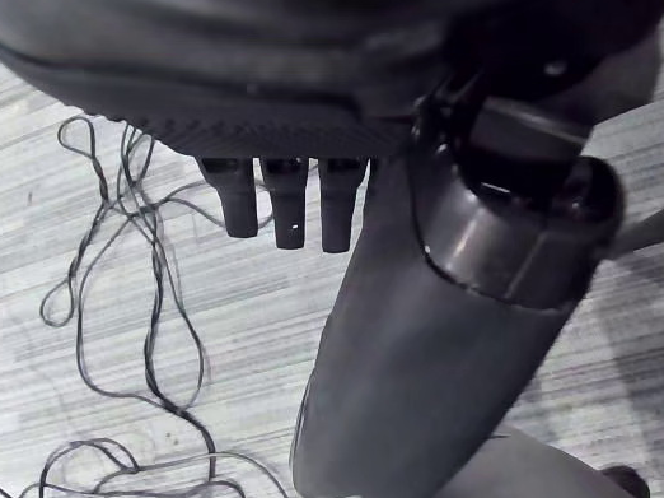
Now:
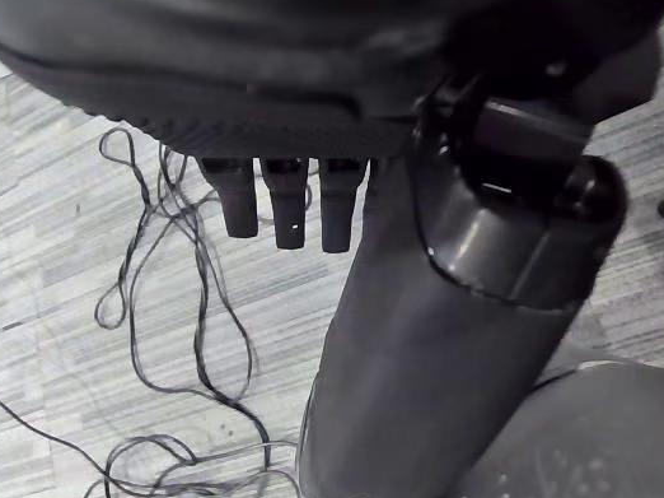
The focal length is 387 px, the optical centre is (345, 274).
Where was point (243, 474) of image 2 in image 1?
[186, 484]
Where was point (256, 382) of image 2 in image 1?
[206, 391]
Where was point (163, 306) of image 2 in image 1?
[114, 306]
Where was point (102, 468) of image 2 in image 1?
[38, 471]
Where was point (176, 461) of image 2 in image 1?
[117, 468]
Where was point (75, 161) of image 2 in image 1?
[31, 146]
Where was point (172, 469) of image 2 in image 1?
[112, 476]
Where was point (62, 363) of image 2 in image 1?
[2, 359]
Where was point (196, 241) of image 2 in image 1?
[154, 242]
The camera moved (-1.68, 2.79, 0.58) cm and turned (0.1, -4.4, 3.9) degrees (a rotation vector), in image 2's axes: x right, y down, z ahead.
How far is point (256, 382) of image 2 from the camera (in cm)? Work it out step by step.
In image 1: (206, 391)
Lens distortion: small
Corrected for the turn = (206, 391) rotated by (-0.1, 4.4, -3.9) degrees = (247, 397)
Disparity in y = 397 - 382 = 15 px
Pixels from centre = 397 - 274 = 123 px
Depth = (focal length × move down - pixels from centre × move ahead) / disparity = (387 × 2.79 - 123 × 0.58) / 15 = (1079.73 - 71.34) / 15 = 1008.39 / 15 = 67.2 cm
